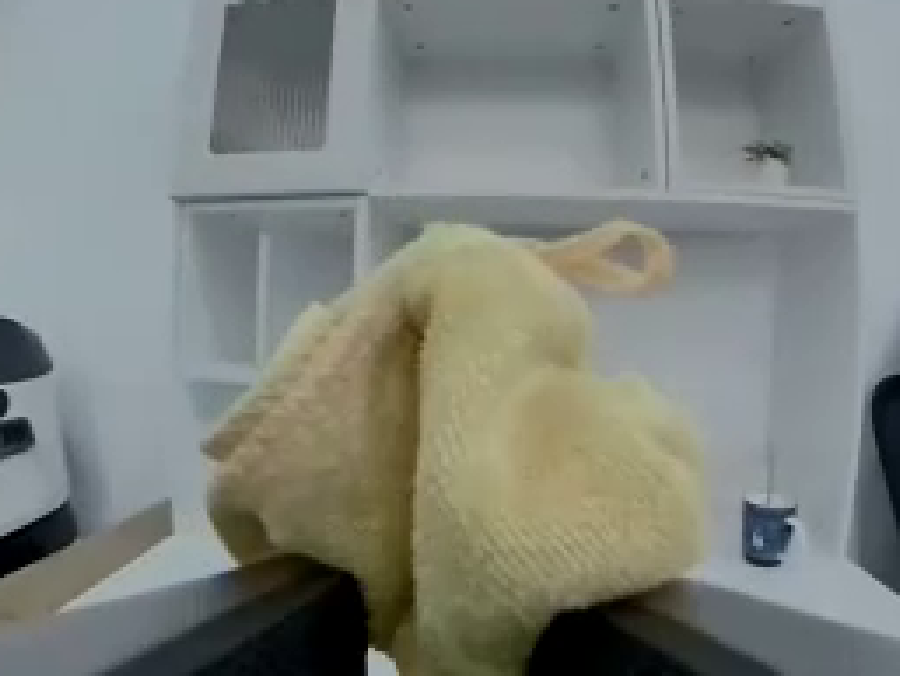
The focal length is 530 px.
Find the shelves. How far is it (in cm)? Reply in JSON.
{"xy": [523, 61], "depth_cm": 91.6}
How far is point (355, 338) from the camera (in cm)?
9.6
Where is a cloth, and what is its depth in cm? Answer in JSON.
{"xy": [464, 443], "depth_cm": 8.2}
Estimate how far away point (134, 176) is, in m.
1.085
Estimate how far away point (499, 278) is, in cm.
9.2
